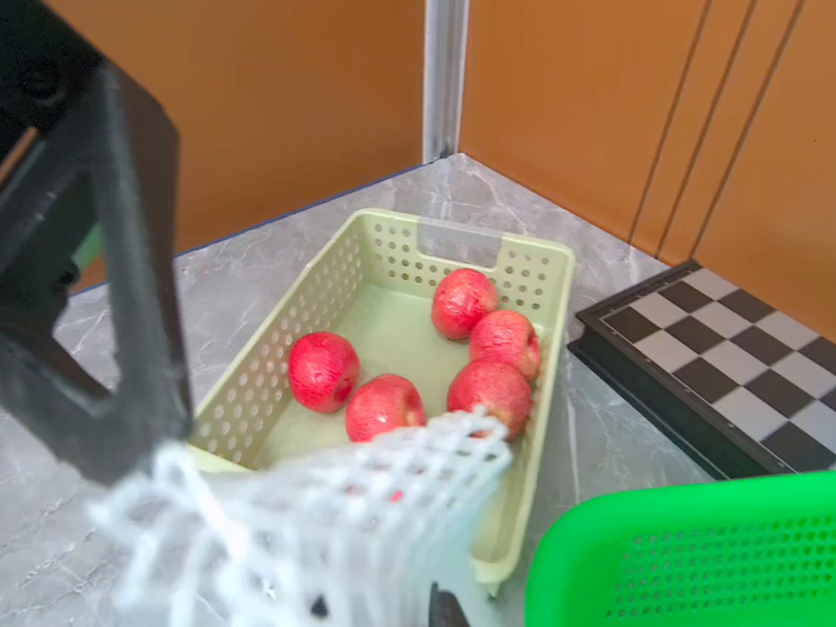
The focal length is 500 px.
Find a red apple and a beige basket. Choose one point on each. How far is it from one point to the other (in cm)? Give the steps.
Red apple: at (323, 366), depth ≈ 40.1 cm
Beige basket: at (358, 294), depth ≈ 53.3 cm
Difference in the image plane ≈ 6.7 cm
Depth difference = 53.3 - 40.1 = 13.2 cm
Distance = √(difference in the image plane² + depth difference²) = √(6.7² + 13.2²) = 14.8 cm
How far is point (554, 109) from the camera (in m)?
0.642
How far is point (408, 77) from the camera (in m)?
0.742
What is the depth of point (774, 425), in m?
0.363
